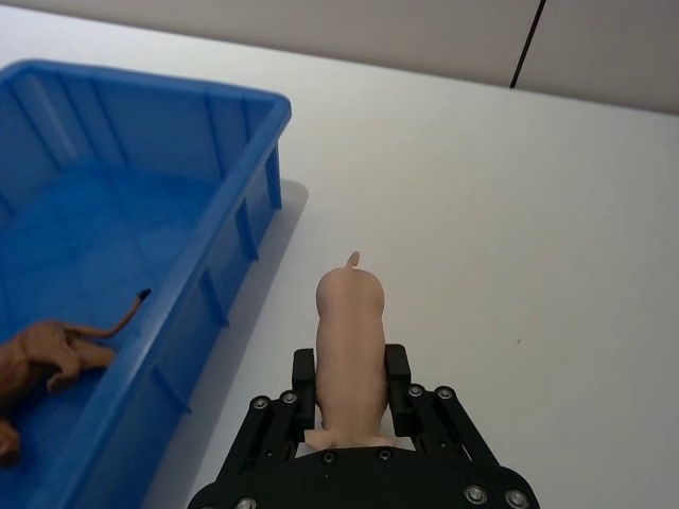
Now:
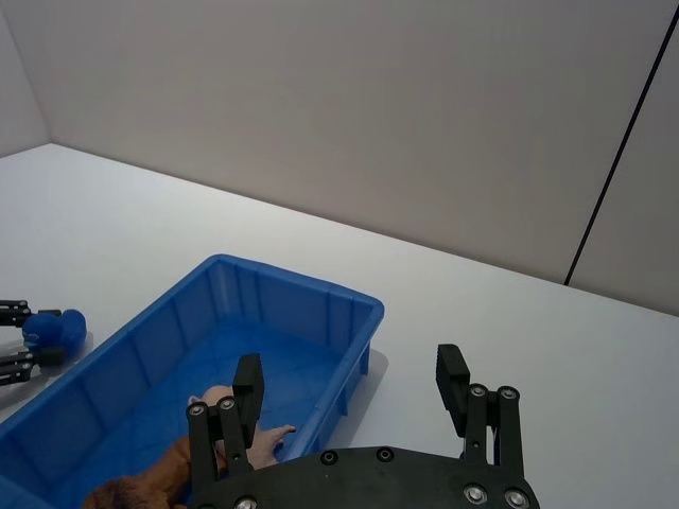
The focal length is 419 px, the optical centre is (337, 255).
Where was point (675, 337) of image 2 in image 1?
[631, 131]
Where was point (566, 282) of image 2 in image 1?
[512, 85]
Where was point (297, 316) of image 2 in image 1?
[171, 143]
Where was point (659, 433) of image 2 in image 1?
[627, 226]
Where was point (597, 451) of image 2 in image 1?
[567, 255]
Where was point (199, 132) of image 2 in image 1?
out of view
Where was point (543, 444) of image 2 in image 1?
[507, 258]
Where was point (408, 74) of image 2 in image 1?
out of view
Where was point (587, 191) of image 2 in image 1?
out of view
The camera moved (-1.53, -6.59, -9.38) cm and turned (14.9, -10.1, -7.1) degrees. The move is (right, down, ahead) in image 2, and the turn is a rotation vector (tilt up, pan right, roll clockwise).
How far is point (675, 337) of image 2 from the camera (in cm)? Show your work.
In image 1: (631, 131)
Lens distortion: small
Without the rotation = (631, 131) rotated by (-14.9, 10.1, 7.1) degrees = (753, 279)
Parallax in x = 753 - 675 = 78 px
Pixels from centre = 753 - 337 = 416 px
Depth = (focal length × move right - pixels from centre × move ahead) / parallax = (419 × (-1.53) - 416 × (-9.38)) / 78 = (-641.07 - (-3902.08)) / 78 = 3261.01 / 78 = 41.8 cm
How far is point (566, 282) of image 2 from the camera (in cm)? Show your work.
In image 1: (512, 85)
Lens distortion: small
Without the rotation = (512, 85) rotated by (-14.9, 10.1, 7.1) degrees = (606, 220)
Parallax in y = 220 - 282 = -62 px
Pixels from centre = 220 - 255 = -35 px
Depth = (focal length × move down - pixels from centre × move ahead) / parallax = (419 × (-6.59) - (-35) × (-9.38)) / (-62) = (-2761.21 - 328.3) / (-62) = -3089.51 / (-62) = 49.8 cm
